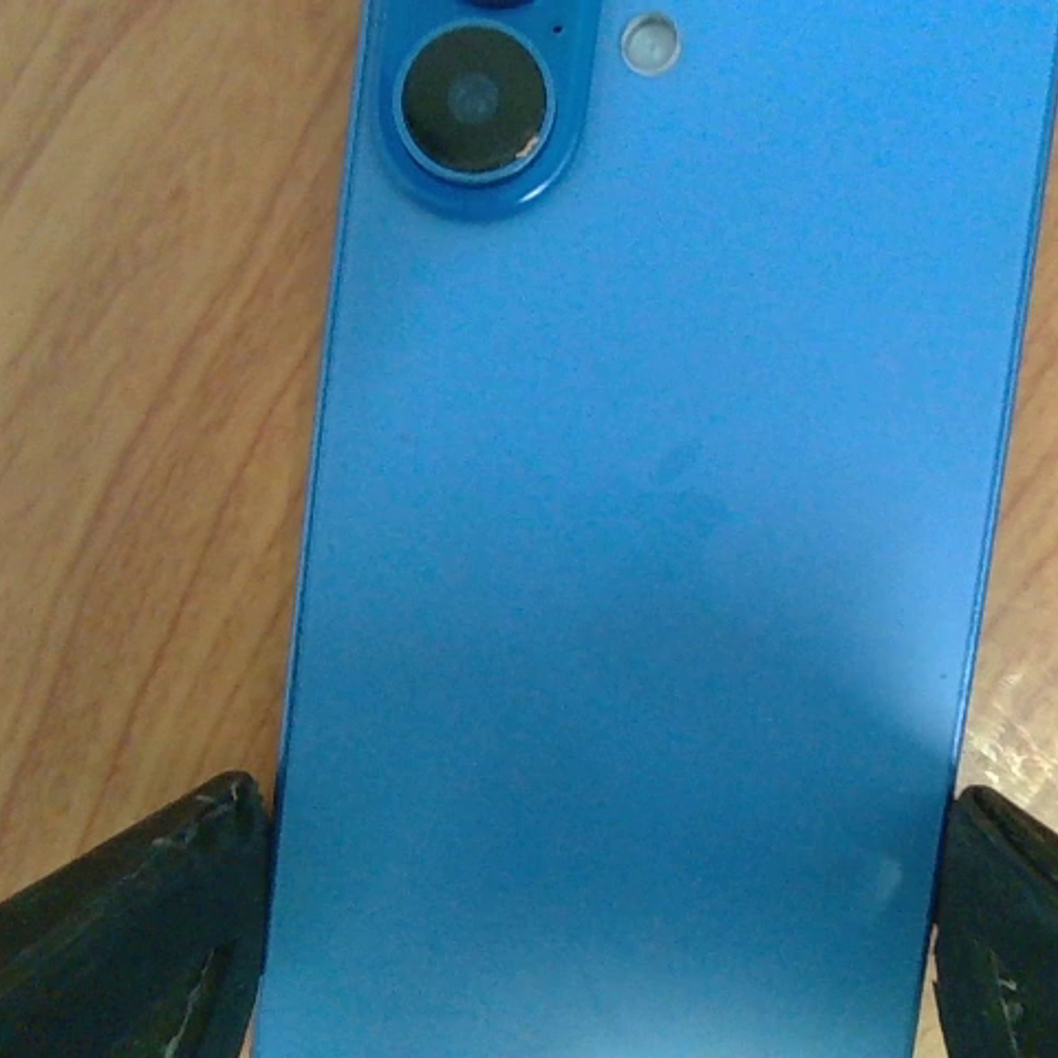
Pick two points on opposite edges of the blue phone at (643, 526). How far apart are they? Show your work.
True size ≈ 6.8 cm
Opposite edges: (312, 491), (985, 563)
Apparent size = sqrt((985 - 312)^2 + (563 - 491)^2) = 677 px
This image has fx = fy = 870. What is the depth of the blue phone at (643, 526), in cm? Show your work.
Distance = focal length * true size / apparent size = 870 * 6.8 / 677 = 8.7 cm
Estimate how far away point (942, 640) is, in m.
0.087
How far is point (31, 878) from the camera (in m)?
0.099
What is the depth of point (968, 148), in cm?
8.3
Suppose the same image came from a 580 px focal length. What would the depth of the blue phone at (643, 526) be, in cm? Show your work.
Distance = focal length * true size / apparent size = 580 * 6.8 / 677 = 5.8 cm
